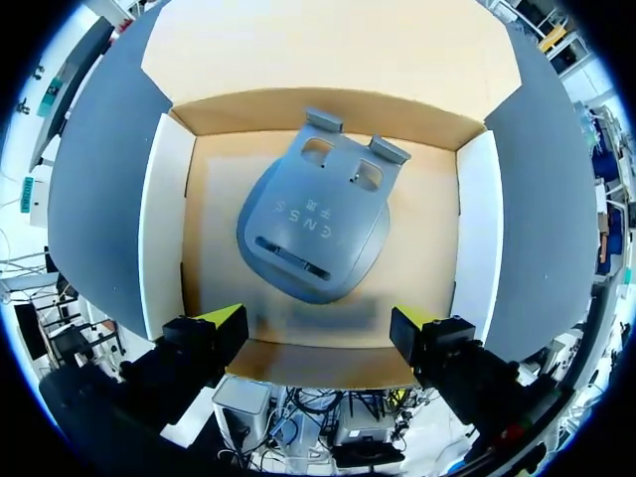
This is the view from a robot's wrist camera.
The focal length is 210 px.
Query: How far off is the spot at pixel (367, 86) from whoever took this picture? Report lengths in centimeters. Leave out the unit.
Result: 8.2
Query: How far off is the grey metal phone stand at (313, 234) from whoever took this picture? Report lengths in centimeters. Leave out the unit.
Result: 10.0
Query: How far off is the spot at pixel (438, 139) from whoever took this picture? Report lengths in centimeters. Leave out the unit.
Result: 10.9
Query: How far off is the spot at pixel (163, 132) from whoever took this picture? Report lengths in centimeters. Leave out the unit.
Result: 9.4
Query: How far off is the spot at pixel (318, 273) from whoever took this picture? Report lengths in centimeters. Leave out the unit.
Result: 10.2
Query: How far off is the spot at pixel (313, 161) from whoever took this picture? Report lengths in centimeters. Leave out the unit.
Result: 10.3
